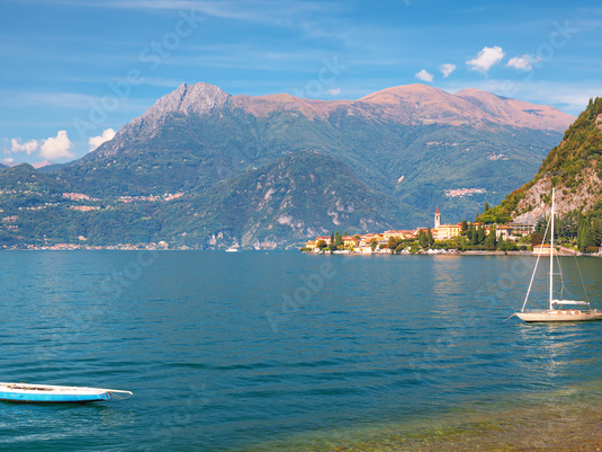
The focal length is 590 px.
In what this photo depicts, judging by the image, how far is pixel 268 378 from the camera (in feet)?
119

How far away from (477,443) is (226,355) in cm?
2080

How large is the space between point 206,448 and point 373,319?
39595mm

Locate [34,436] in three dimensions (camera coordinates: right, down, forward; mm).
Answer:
(-11546, 9182, 24365)

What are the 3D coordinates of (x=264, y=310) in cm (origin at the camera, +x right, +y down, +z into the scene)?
(-435, 975, 6858)

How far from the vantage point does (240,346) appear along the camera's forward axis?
45.9 metres

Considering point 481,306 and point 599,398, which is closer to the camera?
point 599,398

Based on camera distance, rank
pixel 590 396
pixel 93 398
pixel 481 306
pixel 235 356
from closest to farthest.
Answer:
pixel 93 398, pixel 590 396, pixel 235 356, pixel 481 306

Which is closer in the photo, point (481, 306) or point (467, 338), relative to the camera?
point (467, 338)

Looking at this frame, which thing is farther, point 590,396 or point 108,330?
point 108,330

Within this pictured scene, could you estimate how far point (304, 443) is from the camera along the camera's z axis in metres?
25.1

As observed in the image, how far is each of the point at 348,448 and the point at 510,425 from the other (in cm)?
818

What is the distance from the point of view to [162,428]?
26.1 metres

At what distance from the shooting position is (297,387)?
113ft

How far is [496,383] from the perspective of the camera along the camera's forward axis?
36.9 m

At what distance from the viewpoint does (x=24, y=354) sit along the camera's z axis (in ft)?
131

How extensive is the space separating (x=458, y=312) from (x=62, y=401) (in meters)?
49.7

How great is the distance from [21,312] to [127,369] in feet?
104

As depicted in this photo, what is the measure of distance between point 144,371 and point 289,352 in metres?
11.7

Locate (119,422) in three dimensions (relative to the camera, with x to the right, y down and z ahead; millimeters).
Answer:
(-8466, 9177, 26833)

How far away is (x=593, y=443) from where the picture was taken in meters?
25.6

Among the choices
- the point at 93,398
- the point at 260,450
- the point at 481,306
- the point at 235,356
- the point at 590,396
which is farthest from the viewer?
the point at 481,306

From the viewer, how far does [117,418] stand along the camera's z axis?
2731cm
